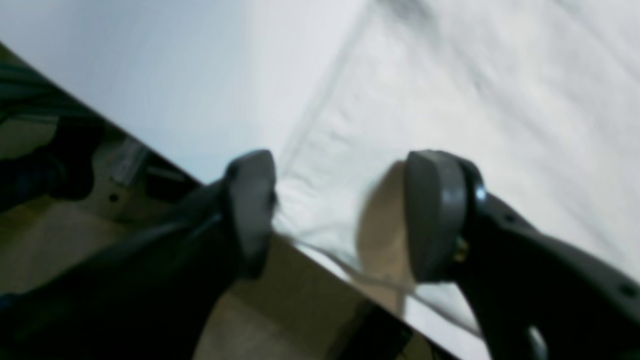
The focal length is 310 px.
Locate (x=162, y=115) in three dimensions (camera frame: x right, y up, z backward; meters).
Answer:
(-0.057, 0.023, -0.119)

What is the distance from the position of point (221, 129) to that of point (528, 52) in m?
0.113

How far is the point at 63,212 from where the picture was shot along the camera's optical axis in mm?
882

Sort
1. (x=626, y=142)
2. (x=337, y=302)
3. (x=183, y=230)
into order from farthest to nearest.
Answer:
(x=337, y=302), (x=626, y=142), (x=183, y=230)

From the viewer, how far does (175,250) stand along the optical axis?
0.067m

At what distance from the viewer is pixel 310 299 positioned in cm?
80.9

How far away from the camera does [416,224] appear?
9.1 centimetres

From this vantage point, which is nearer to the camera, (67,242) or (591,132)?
(591,132)

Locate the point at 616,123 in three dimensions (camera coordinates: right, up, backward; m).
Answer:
(0.107, 0.020, -0.103)

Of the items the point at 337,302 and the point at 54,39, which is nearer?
the point at 54,39

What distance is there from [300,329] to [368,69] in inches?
32.84

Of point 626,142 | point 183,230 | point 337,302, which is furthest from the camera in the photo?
point 337,302

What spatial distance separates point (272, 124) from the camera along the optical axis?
115 millimetres

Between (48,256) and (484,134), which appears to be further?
(48,256)

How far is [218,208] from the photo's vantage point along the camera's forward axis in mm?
80

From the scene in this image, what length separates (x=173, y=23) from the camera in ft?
0.378

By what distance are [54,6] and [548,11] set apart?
0.175m

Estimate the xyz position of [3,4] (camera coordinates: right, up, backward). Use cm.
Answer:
(-11.5, 6.4, -12.1)

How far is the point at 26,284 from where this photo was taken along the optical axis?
0.916m

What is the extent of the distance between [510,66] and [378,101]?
0.157ft

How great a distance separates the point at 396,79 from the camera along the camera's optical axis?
0.359ft

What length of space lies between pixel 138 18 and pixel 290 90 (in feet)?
0.194

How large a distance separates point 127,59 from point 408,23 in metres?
0.101
